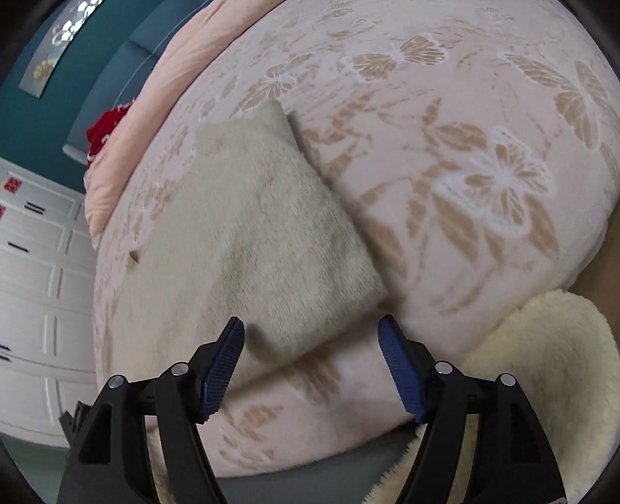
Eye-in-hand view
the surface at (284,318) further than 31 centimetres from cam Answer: no
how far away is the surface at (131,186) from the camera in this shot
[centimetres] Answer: 66.4 centimetres
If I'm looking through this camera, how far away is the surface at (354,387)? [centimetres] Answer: 12.1 centimetres
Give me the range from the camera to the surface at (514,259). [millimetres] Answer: 89 millimetres
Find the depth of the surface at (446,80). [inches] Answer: 4.9 inches
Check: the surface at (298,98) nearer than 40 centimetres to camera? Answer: yes
